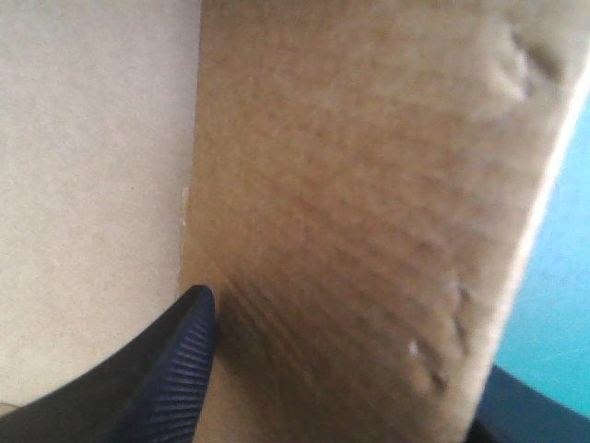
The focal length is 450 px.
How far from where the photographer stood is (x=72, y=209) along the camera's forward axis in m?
0.169

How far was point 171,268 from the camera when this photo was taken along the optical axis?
0.575ft

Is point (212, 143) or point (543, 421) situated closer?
point (543, 421)

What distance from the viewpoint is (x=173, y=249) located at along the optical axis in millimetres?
173

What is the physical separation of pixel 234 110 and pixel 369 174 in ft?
0.176

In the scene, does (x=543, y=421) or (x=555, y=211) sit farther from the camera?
(x=555, y=211)

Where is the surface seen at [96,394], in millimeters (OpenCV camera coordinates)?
(-30, 30, 71)

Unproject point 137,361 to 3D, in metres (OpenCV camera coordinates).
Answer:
(-0.028, 0.029, 0.082)

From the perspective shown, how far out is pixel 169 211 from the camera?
0.169 metres

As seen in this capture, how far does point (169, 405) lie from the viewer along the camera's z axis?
8.4 centimetres

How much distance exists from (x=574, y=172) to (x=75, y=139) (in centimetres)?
17.6

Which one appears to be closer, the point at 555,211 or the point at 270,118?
the point at 270,118

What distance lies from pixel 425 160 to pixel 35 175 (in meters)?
0.150

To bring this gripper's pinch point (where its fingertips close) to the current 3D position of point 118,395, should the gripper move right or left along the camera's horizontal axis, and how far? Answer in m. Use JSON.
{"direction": "left", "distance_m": 0.028}

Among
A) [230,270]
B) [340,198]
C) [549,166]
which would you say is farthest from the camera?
[230,270]

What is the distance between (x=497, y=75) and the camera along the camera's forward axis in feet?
0.197

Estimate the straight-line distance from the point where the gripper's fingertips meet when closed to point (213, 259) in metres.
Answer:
0.029

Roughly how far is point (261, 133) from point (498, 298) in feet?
0.204

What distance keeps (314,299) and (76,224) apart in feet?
0.392

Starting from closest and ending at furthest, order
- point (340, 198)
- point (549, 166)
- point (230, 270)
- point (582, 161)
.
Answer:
point (549, 166), point (340, 198), point (230, 270), point (582, 161)

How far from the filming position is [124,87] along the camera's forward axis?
15.7cm

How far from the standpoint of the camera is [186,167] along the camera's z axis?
0.540 feet

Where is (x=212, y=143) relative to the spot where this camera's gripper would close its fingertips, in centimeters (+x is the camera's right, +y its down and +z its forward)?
(-2.5, -4.8, 0.7)

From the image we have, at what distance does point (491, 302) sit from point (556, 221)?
125 mm

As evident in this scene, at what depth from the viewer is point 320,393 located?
0.086m

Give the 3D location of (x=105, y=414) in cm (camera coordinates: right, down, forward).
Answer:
(-2.6, 3.0, 6.5)

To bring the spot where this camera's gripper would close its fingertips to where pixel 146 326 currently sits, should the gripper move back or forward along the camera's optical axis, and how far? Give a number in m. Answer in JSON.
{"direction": "forward", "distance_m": 0.060}
